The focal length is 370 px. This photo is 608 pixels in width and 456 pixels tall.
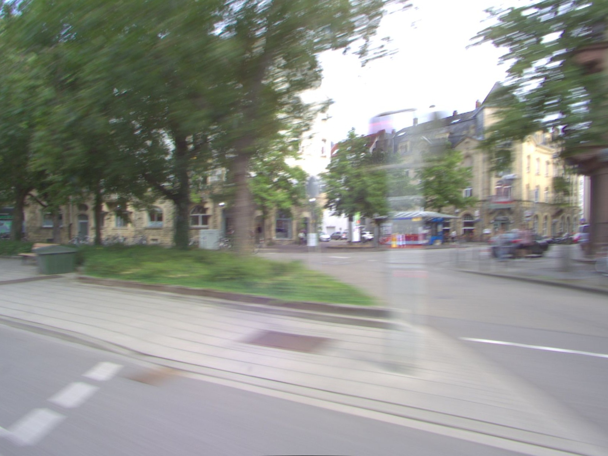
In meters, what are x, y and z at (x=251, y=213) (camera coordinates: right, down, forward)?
(-1.28, -0.34, 9.11)

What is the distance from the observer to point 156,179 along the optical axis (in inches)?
534

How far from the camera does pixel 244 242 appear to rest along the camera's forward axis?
8919mm

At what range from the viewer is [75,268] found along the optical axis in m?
12.4

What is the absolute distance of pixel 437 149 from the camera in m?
3.73

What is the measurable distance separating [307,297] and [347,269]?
7807mm

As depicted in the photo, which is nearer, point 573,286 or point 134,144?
point 573,286

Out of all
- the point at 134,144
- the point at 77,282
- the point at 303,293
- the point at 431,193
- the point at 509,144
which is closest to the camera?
the point at 303,293

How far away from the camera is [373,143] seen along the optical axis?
411 centimetres

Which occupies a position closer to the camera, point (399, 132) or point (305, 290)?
point (399, 132)

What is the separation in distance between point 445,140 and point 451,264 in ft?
46.5

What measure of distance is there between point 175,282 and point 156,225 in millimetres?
30921

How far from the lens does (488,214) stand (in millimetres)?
48740

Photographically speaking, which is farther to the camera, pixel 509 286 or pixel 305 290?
pixel 509 286

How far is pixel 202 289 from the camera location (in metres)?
7.68

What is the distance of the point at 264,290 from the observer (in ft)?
23.9

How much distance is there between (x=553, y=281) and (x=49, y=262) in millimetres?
15181

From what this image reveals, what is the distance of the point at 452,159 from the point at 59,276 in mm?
37299

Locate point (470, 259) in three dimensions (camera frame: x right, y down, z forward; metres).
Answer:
(8.83, 1.62, 19.73)

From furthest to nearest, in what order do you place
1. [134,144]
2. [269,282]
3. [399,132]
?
[134,144], [269,282], [399,132]

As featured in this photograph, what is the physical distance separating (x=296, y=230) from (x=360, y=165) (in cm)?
989

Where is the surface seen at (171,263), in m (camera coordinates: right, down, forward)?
(-3.48, 0.90, 9.77)

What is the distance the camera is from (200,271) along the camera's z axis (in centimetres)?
856
